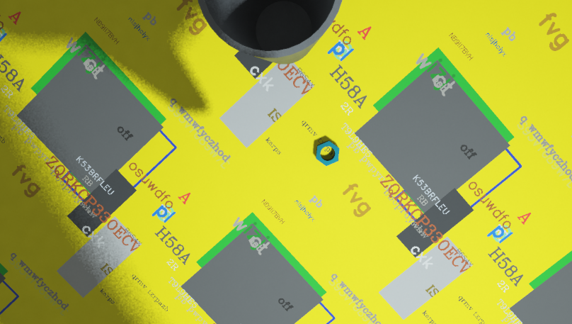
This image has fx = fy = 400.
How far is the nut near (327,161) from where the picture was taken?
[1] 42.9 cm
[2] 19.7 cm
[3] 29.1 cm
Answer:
3
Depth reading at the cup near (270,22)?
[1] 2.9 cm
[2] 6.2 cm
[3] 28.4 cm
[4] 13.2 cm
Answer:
3
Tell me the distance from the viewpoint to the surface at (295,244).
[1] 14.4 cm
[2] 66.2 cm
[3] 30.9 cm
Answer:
3
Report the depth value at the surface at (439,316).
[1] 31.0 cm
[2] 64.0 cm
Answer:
1
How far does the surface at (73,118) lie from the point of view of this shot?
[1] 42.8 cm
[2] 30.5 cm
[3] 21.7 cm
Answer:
2
